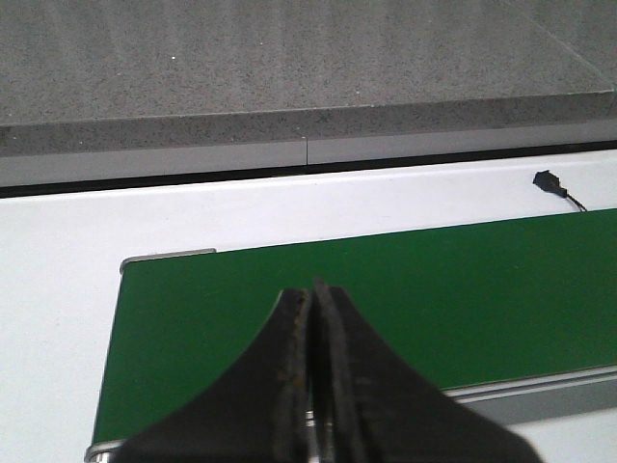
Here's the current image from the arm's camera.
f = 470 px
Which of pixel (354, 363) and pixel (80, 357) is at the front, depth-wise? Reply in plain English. Of pixel (354, 363) and pixel (80, 357), the camera is closer to pixel (354, 363).
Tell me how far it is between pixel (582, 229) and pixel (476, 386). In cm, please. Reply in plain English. Measured point to point, pixel (582, 229) and pixel (476, 386) are 19.9 centimetres apart.
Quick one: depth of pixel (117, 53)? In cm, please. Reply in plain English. Relative to the camera, pixel (117, 53) sits at a depth of 63.8 centimetres.
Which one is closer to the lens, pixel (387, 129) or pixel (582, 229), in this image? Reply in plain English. Of pixel (387, 129) and pixel (582, 229), the camera is closer to pixel (582, 229).
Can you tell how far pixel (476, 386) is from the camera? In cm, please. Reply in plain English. The estimated depth of pixel (476, 386) from the camera is 32.2 centimetres.
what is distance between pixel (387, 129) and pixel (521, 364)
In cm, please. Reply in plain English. Measured point to point, pixel (387, 129) and pixel (521, 364) are 32.0 centimetres apart.
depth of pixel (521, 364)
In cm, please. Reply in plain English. In this image, the depth of pixel (521, 364) is roughly 33.2 centimetres.
